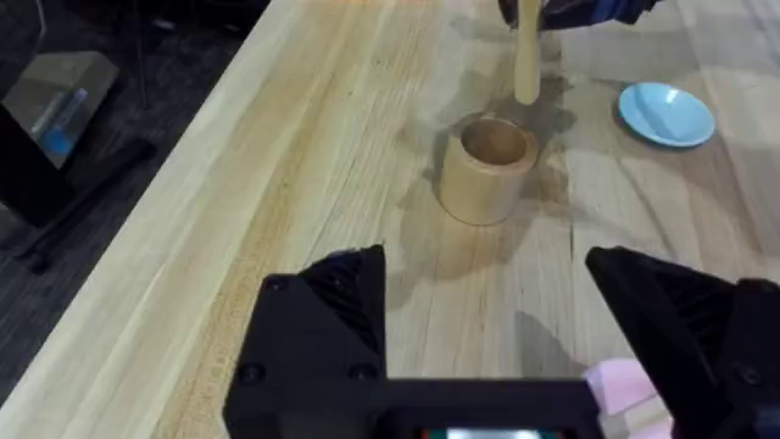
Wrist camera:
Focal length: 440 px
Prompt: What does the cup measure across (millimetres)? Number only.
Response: 55

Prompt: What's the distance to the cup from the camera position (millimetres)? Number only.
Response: 280

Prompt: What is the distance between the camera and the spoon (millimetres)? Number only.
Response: 229

